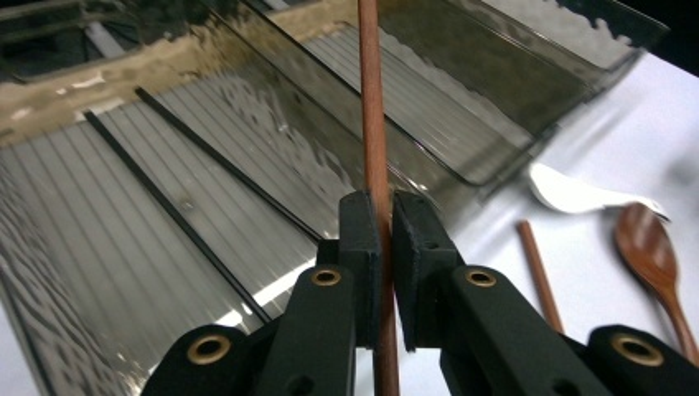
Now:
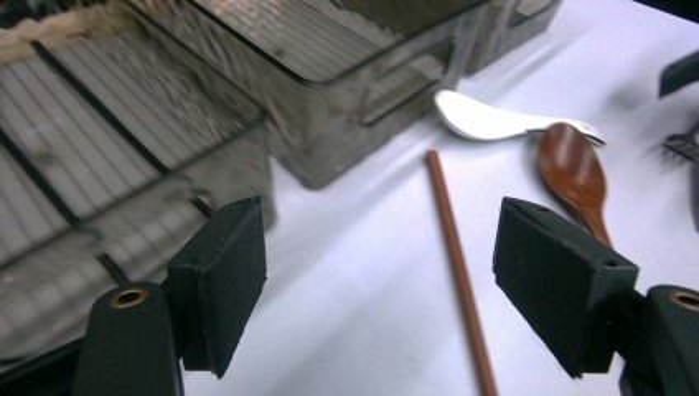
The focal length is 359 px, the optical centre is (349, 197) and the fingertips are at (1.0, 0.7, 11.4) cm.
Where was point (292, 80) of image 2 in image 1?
[453, 177]
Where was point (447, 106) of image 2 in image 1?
[540, 181]
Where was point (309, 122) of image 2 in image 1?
[450, 206]
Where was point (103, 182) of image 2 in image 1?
[242, 233]
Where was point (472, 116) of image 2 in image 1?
[557, 188]
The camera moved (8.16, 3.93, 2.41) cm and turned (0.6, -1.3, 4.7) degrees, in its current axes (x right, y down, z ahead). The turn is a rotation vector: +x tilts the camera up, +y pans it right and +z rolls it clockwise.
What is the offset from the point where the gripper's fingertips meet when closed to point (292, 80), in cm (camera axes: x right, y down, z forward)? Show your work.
Match in image 1: (453, 177)
Lens distortion: small
Without the rotation = (453, 177) rotated by (-0.6, 1.3, -4.7) degrees = (460, 172)
Disparity in x = 460 - 292 = 168 px
Pixels from centre = 460 - 349 = 111 px
Depth = (focal length · move right - pixels from centre · move ahead) / disparity = (359 · 8.16 - 111 · 2.41) / 168 = (2929.44 - 267.51) / 168 = 2661.93 / 168 = 15.8 cm
Right of the camera = (x - centre x) · depth / focal length = (292 - 349) · 15.8 / 359 = -2.5 cm
Down from the camera = (y - centre y) · depth / focal length = (80 - 197) · 15.8 / 359 = -5.1 cm
From the fingertips = (right, down, depth) - fingertips = (-2.5, -5.1, 15.8) - (1.0, 0.7, 11.4) = (-3.5, -5.8, 4.4) cm
If I closed now, would that point be between the fingertips? no
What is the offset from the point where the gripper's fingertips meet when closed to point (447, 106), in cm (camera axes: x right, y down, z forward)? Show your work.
Match in image 1: (540, 181)
Lens distortion: small
Without the rotation = (540, 181) rotated by (-0.6, 1.3, -4.7) degrees = (549, 168)
Disparity in x = 549 - 447 = 102 px
Pixels from centre = 549 - 349 = 200 px
Depth = (focal length · move right - pixels from centre · move ahead) / disparity = (359 · 8.16 - 200 · 2.41) / 102 = (2929.44 - 482) / 102 = 2447.44 / 102 = 24.0 cm
Right of the camera = (x - centre x) · depth / focal length = (447 - 349) · 24.0 / 359 = 6.6 cm
Down from the camera = (y - centre y) · depth / focal length = (106 - 197) · 24.0 / 359 = -6.1 cm
From the fingertips = (right, down, depth) - fingertips = (6.6, -6.1, 24.0) - (1.0, 0.7, 11.4) = (5.6, -6.8, 12.6) cm
If I closed now, would that point be between the fingertips? no
